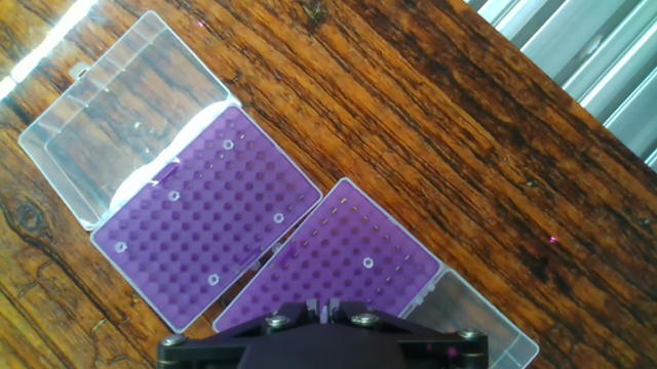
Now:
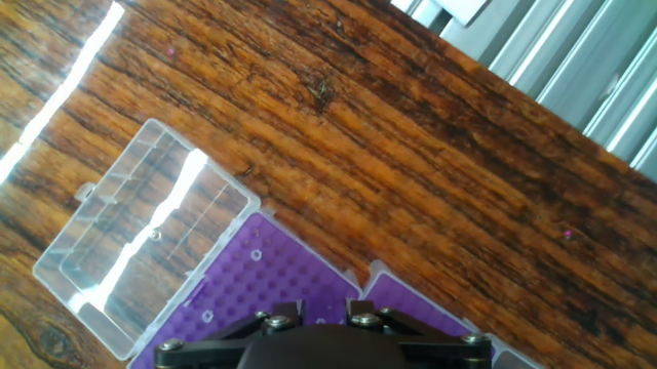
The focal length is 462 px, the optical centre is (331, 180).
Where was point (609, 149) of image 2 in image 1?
[582, 104]
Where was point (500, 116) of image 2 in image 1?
[482, 58]
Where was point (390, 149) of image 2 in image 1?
[373, 76]
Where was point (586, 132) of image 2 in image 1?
[563, 85]
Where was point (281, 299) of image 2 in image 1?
[246, 191]
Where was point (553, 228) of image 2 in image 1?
[517, 172]
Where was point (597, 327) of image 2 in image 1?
[547, 274]
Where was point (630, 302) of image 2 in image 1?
[581, 255]
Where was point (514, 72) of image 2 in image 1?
[502, 18]
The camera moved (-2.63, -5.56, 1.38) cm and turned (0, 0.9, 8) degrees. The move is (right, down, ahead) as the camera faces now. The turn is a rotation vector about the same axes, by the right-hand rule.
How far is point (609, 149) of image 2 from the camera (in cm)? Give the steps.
Same point in image 1: (582, 104)
Lens distortion: small
With the camera's turn undone = (582, 104) rotated by (0, -0.9, -8) degrees = (560, 71)
Disparity in y = 71 - 149 = -78 px
Pixels from centre = 71 - 180 = -109 px
Depth = (focal length * move down - pixels from centre * move ahead) / disparity = (462 * (-5.56) - (-109) * 1.38) / (-78) = (-2568.72 - (-150.42)) / (-78) = -2418.3 / (-78) = 31.0 cm
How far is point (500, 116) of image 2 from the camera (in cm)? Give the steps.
Same point in image 1: (482, 58)
Lens distortion: small
With the camera's turn undone = (482, 58) rotated by (0, -0.9, -8) degrees = (456, 39)
Disparity in y = 39 - 116 = -77 px
Pixels from centre = 39 - 180 = -141 px
Depth = (focal length * move down - pixels from centre * move ahead) / disparity = (462 * (-5.56) - (-141) * 1.38) / (-77) = (-2568.72 - (-194.58)) / (-77) = -2374.14 / (-77) = 30.8 cm
